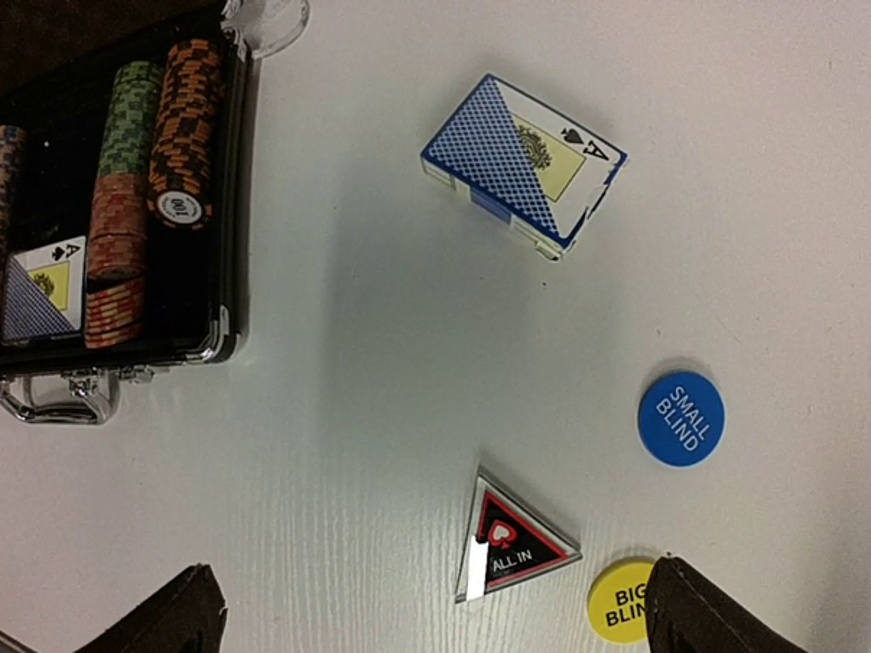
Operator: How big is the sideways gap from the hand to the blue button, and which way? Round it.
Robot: 5 inches to the right.
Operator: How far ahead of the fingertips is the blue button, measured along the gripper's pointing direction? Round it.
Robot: 5 inches.
